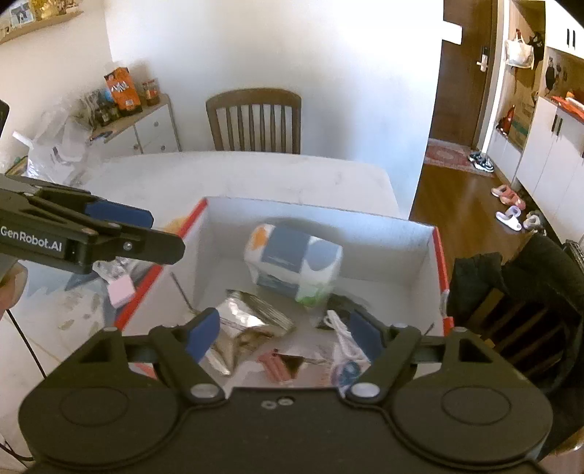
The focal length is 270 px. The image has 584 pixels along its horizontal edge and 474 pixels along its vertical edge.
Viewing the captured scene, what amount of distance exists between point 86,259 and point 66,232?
0.016 meters

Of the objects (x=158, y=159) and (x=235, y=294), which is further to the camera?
(x=158, y=159)

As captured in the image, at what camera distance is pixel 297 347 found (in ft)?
0.948

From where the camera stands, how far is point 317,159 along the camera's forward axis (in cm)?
59.5

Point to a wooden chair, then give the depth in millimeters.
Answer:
(253, 120), 1180 millimeters

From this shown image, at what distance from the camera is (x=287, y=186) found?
0.523 m

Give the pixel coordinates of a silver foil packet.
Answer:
(244, 321)

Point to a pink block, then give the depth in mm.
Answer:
[120, 291], 342 mm

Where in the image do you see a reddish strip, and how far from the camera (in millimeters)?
[274,366], 240 millimeters

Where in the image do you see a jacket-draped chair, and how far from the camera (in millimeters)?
(511, 291), 421 millimeters

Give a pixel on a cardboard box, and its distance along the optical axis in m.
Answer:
(313, 222), 0.308 m

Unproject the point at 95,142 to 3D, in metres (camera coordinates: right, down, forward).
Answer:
(-0.626, -0.356, 0.677)

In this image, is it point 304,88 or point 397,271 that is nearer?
point 397,271

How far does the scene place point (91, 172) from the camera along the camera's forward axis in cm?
65.0

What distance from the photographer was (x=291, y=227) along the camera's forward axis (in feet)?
1.051

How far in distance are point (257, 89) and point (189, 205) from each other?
83.7 cm

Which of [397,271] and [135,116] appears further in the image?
[135,116]

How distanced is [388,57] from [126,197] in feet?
3.535

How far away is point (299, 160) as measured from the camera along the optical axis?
595 millimetres

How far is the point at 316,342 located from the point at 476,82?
2.974 metres

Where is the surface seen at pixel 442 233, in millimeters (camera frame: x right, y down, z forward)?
(959, -110, 1475)

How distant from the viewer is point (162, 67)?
1.023 metres

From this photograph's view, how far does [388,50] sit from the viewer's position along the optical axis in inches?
32.61
